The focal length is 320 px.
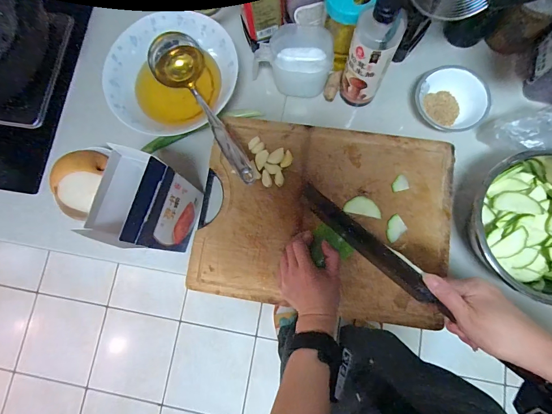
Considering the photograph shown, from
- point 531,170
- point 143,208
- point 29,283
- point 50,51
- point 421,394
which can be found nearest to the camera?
point 143,208

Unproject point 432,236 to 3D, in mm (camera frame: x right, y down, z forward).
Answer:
(251, 47, 514)

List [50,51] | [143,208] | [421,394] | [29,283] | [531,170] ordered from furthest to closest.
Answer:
[29,283]
[50,51]
[531,170]
[421,394]
[143,208]

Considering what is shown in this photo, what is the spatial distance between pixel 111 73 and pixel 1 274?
1381 millimetres

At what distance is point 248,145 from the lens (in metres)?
0.552

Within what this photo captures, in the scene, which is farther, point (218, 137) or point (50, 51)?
point (50, 51)

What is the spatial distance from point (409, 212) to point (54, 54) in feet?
2.321

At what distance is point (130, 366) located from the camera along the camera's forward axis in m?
1.334

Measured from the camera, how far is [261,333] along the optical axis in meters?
1.296

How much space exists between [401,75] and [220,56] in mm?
343

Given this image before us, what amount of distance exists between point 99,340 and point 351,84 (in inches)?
56.30

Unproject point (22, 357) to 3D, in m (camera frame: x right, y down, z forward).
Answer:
(-1.092, 0.649, 1.379)

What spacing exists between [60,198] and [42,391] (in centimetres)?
131.6

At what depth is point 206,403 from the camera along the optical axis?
1266 mm

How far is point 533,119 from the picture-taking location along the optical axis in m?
0.480

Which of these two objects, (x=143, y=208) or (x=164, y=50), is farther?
(x=164, y=50)

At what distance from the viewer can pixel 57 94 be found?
0.608m

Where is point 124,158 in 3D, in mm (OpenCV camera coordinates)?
(-207, -66, 436)

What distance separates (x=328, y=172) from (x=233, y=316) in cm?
95.8

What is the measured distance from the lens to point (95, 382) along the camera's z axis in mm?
1335

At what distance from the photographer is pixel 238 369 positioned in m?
1.280

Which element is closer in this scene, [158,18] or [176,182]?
[176,182]

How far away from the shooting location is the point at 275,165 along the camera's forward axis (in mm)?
541
